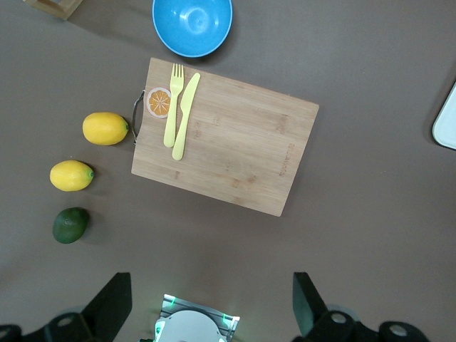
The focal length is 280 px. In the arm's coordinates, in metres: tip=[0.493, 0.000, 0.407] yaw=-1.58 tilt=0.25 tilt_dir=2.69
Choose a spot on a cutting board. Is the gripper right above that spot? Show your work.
Cutting board: at (249, 131)
Spot straight below the gripper: (246, 142)
Offset right in the image ≈ 0.006 m
Offset up in the image ≈ 0.022 m
Image right, in the arm's axes = (cos(yaw), sin(yaw)) = (cos(-1.58), sin(-1.58)) = (-0.009, -1.000)
Image up, in the arm's axes = (-sin(yaw), cos(yaw)) = (1.000, -0.009)
Move = offset right × image right + offset up × image up = 0.006 × (-0.009, -1.000) + 0.022 × (1.000, -0.009) = (0.022, -0.006) m
Target = tip + move = (0.493, 0.000) + (0.022, -0.006) = (0.515, -0.006) m
Distance to move = √(0.022² + (-0.006)²) = 0.023 m
Lined up (within 0.02 m)? 0.023 ≥ 0.02, so no
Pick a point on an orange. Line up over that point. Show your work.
Orange: at (159, 96)
Spot straight below the gripper: (246, 142)
Offset right in the image ≈ -0.168 m
Offset up in the image ≈ 0.090 m
Image right, in the arm's axes = (cos(yaw), sin(yaw)) = (cos(-1.58), sin(-1.58)) = (-0.009, -1.000)
Image up, in the arm's axes = (-sin(yaw), cos(yaw)) = (1.000, -0.009)
Move = offset right × image right + offset up × image up = -0.168 × (-0.009, -1.000) + 0.090 × (1.000, -0.009) = (0.092, 0.167) m
Target = tip + move = (0.493, 0.000) + (0.092, 0.167) = (0.585, 0.167) m
Distance to move = √(0.092² + 0.167²) = 0.191 m
Lined up already (within 0.02 m)? 0.191 ≥ 0.02, so no
